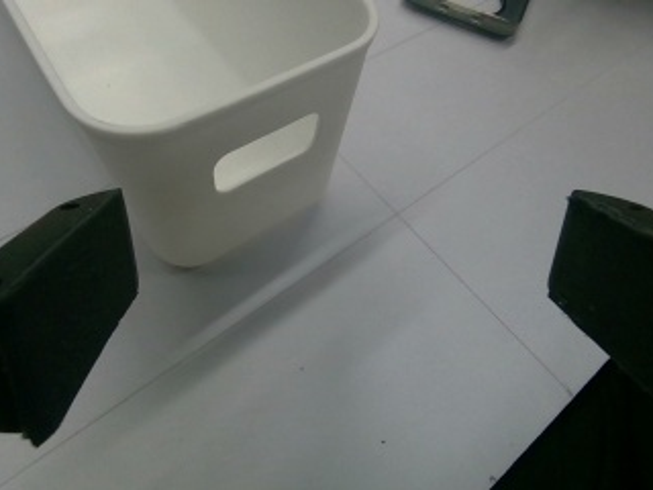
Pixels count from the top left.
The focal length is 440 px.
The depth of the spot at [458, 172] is 235 millimeters.
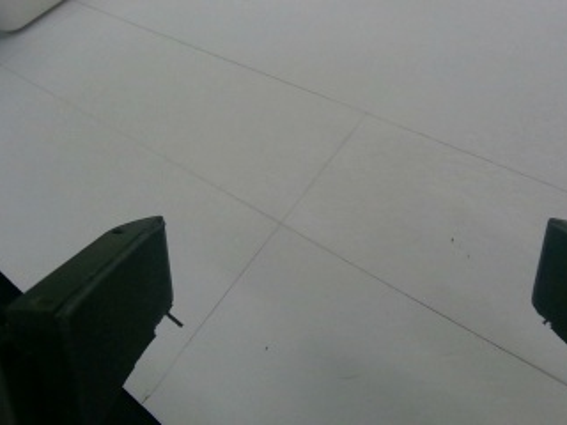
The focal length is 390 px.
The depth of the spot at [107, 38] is 339 millimeters.
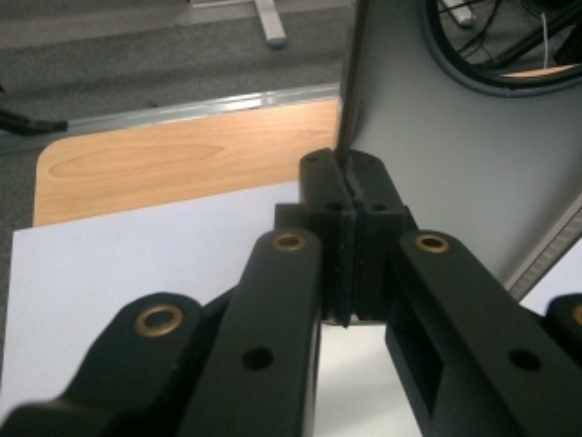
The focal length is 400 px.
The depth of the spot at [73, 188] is 324 millimeters.
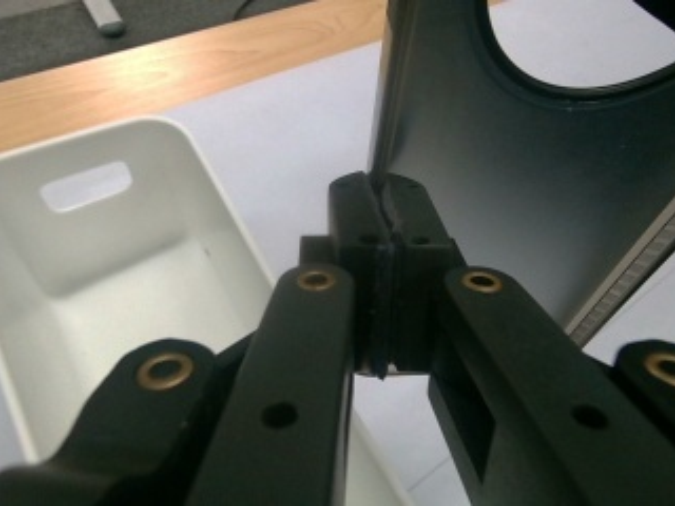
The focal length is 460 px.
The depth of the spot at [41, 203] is 212 millimeters.
